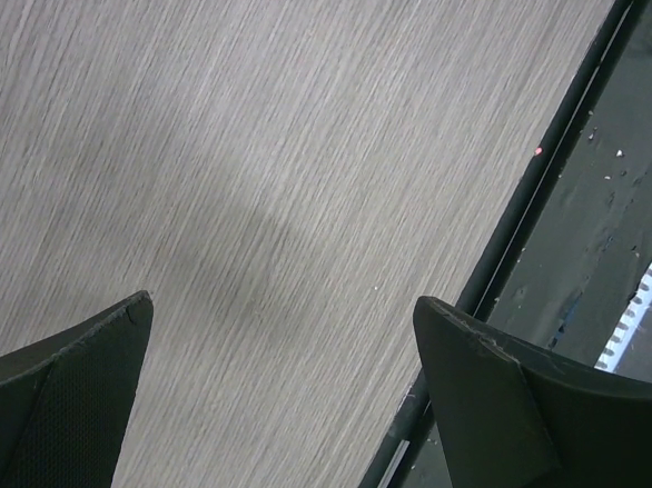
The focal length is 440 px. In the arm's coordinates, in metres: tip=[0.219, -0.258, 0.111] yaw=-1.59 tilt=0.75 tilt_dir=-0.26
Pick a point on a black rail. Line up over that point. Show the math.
Black rail: at (519, 233)
Spot straight below the gripper: (249, 253)
Gap right in the picture ≈ 0.181 m
Gap up in the picture ≈ 0.006 m
Picture right, in the arm's axes = (cos(yaw), sin(yaw)) = (cos(-1.59), sin(-1.59)) = (-0.019, -1.000)
Picture up, in the arm's axes = (-sin(yaw), cos(yaw)) = (1.000, -0.019)
Move = gap right × picture right + gap up × picture up = 0.181 × (-0.019, -1.000) + 0.006 × (1.000, -0.019) = (0.003, -0.181) m
Target = tip + move = (0.219, -0.258) + (0.003, -0.181) = (0.222, -0.439) m
Distance to move = √(0.003² + (-0.181)²) = 0.181 m
Already lined up (within 0.02 m)? 0.181 ≥ 0.02, so no
